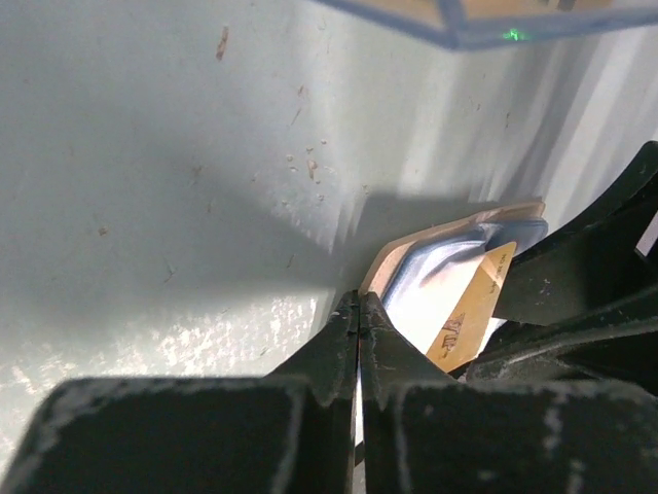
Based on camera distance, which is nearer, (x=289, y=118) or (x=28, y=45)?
(x=28, y=45)

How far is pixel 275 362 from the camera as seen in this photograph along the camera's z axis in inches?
5.92

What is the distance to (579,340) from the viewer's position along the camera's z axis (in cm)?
15.7

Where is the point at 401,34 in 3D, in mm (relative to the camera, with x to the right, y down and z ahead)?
(19, -54, 112)

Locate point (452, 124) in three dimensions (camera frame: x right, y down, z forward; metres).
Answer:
(0.042, -0.042, 0.148)

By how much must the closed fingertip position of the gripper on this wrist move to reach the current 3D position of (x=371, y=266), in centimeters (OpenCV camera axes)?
(0.4, -1.3, 0.5)

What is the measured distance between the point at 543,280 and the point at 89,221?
194 millimetres

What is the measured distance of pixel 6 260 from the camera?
8.0 centimetres

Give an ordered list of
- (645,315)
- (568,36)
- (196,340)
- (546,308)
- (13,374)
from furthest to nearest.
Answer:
(546,308) > (568,36) > (645,315) > (196,340) > (13,374)

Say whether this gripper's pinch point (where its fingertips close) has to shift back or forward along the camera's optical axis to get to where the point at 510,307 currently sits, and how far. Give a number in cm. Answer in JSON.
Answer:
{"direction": "forward", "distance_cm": 6.6}

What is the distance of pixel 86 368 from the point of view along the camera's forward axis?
10.2cm

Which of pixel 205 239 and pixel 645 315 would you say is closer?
pixel 205 239

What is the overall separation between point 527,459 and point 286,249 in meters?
0.100

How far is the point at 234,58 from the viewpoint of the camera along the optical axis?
3.43 inches

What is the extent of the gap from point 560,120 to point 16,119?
217mm

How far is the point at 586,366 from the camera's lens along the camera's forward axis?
0.164 m

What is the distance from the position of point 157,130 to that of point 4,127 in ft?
0.074

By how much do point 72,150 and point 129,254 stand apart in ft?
0.080

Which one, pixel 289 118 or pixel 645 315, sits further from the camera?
pixel 645 315

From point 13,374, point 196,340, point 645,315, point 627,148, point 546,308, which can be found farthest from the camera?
point 627,148

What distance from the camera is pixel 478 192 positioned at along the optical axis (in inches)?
7.40

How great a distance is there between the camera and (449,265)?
0.565ft

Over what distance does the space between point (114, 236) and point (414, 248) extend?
0.334 feet

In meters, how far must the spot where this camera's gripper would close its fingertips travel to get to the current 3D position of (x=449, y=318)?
0.060

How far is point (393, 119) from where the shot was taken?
127 millimetres

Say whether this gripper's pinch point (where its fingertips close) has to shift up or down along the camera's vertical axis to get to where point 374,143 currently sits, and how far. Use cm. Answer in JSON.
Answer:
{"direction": "up", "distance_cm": 4.9}

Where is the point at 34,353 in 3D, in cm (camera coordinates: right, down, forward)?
(-5.8, 2.1, 9.2)
